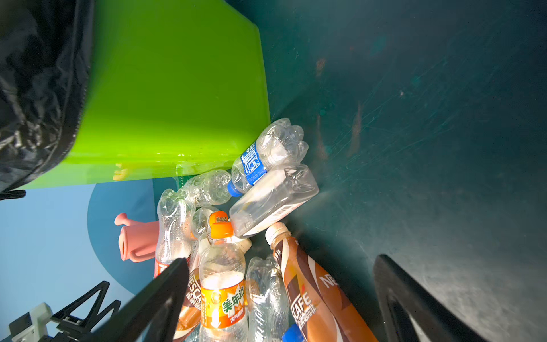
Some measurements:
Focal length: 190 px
Is the gripper currently to the right of the orange-labelled bottle seen at (221,293), so that it must move left?
=> yes
Align with the brown coffee bottle seen at (310,290): left or right?
=> right
Quick check: fingertips to the orange-labelled bottle seen at (221,293), along the approach axis, how far (centimetres)?
=> 8.1 cm
how far ahead along the gripper direction is the brown coffee bottle seen at (310,290)
I need it in centimetres.
=> 5.4 cm
